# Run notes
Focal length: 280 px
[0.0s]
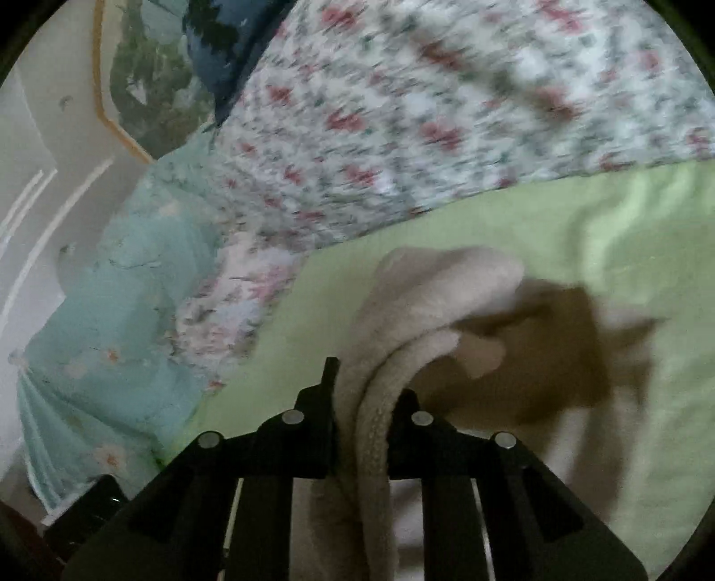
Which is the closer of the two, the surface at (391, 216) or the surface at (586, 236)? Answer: The surface at (586, 236)
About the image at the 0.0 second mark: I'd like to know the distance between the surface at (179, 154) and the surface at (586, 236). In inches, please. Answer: 38.0 in
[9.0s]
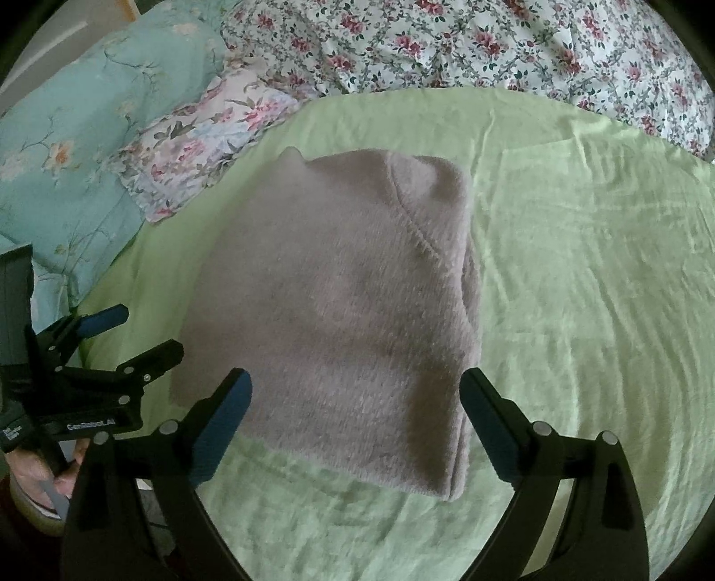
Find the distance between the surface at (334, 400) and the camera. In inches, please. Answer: 5.7 in
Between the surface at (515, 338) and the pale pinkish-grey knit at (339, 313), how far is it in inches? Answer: 4.9 in
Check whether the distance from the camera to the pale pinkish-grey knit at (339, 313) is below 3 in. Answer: No
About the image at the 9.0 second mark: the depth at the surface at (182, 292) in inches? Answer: 11.8 in
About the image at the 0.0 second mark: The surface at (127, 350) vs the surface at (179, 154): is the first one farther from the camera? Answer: No
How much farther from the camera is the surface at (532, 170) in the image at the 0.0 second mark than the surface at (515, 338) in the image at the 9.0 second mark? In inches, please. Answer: 2.9 in
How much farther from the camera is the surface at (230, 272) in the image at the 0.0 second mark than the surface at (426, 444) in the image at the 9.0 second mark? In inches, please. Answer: 18.9 in
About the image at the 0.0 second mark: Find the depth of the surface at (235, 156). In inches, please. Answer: 18.1 in
